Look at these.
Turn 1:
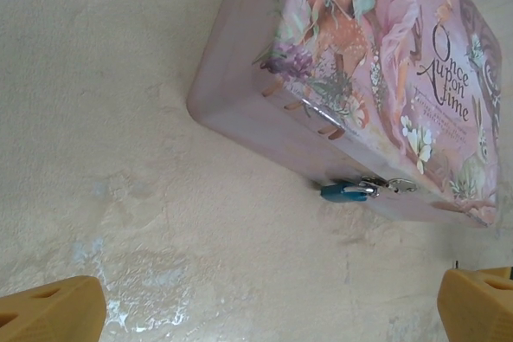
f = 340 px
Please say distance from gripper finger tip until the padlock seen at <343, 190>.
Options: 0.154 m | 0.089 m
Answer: 0.154 m
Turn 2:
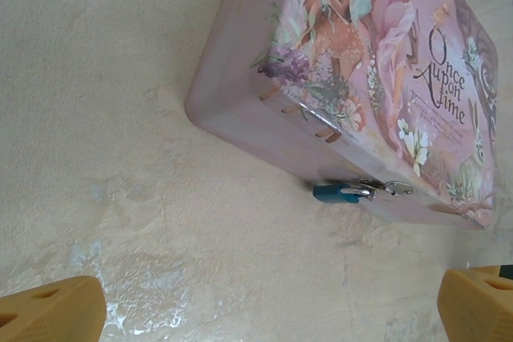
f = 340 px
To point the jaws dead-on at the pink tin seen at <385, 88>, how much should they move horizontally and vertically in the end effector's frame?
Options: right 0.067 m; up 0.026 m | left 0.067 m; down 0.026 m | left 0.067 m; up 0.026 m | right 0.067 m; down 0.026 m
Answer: right 0.067 m; up 0.026 m
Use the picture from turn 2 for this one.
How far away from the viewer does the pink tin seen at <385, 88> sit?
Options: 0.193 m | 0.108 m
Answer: 0.193 m
